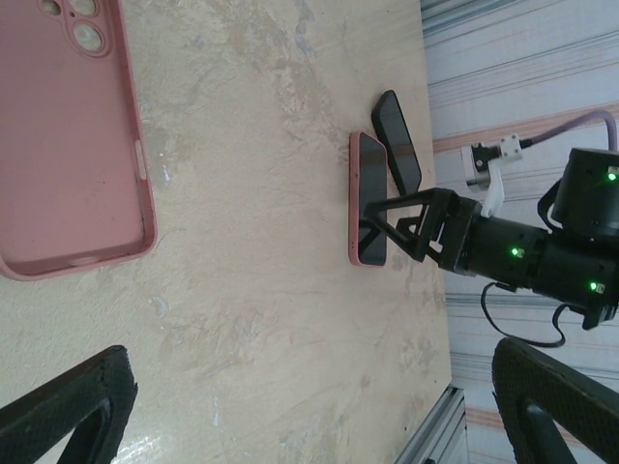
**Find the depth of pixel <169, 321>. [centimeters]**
22.2

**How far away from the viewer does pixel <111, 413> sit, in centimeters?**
8.2

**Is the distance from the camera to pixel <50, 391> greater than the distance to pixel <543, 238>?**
No.

